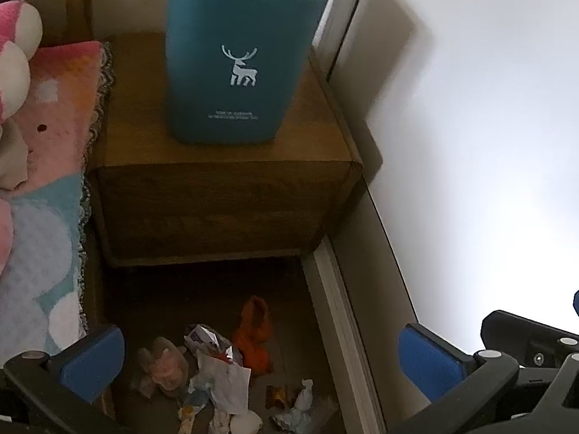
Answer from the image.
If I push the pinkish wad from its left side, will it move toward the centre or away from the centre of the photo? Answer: Toward the centre
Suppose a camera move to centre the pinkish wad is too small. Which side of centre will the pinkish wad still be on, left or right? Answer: Left
